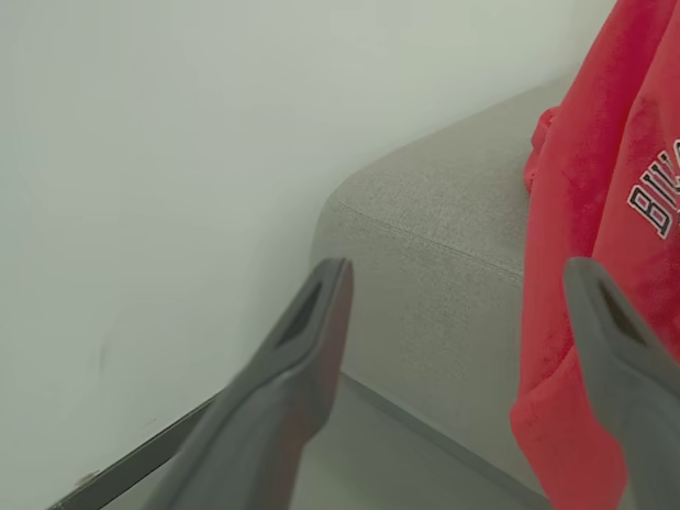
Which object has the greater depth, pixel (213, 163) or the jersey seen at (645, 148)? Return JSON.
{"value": "pixel (213, 163)"}

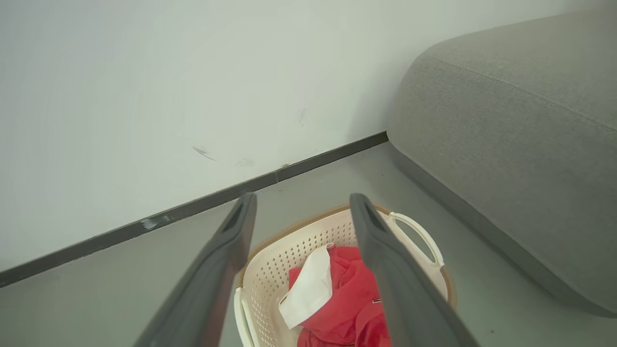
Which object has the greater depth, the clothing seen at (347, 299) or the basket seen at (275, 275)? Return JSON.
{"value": "basket"}

